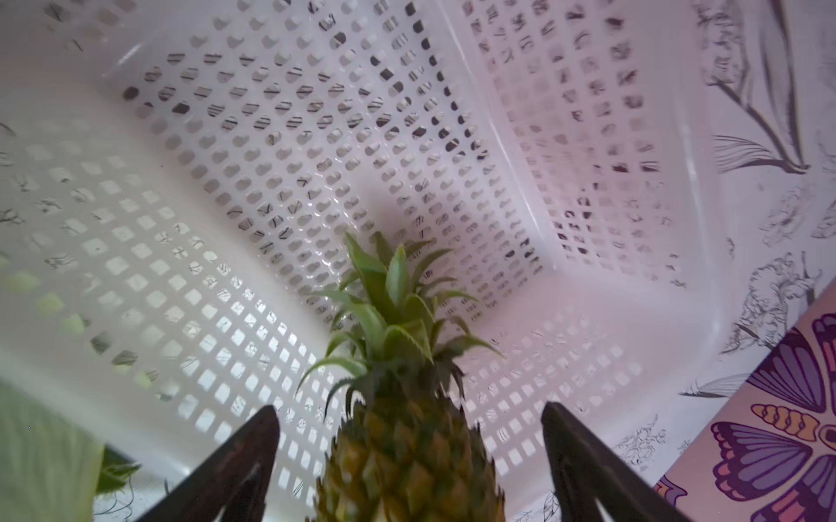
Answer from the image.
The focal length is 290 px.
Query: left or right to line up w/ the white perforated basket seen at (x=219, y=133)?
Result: The white perforated basket seen at (x=219, y=133)? left.
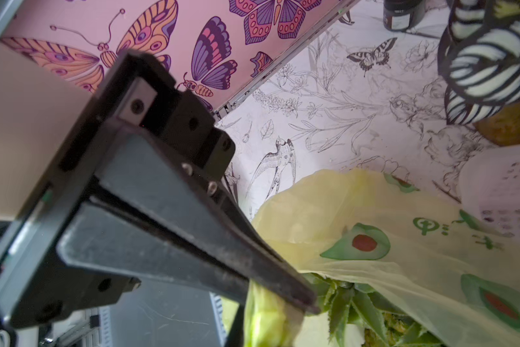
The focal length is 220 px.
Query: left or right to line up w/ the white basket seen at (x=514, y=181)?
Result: The white basket seen at (x=514, y=181)? right.
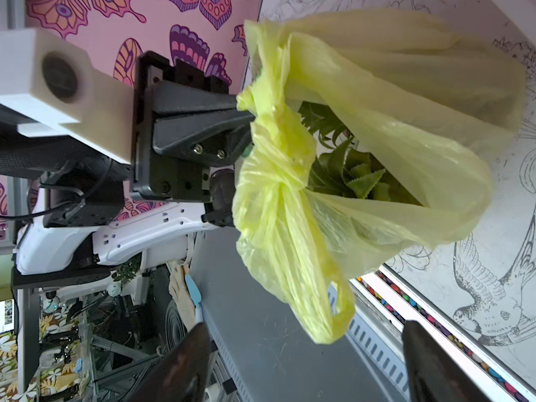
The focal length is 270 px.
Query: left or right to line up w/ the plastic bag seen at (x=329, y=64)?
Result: The plastic bag seen at (x=329, y=64)? right.
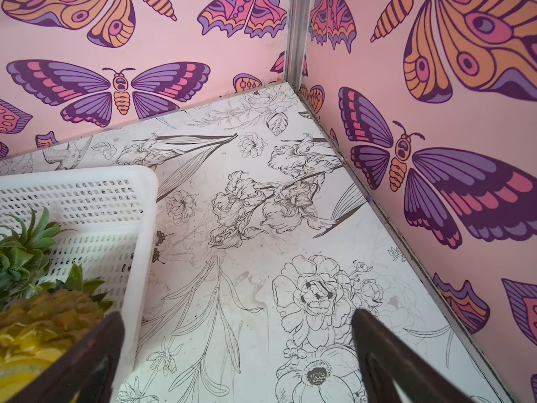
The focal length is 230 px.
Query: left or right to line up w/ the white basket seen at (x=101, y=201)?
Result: The white basket seen at (x=101, y=201)? left.
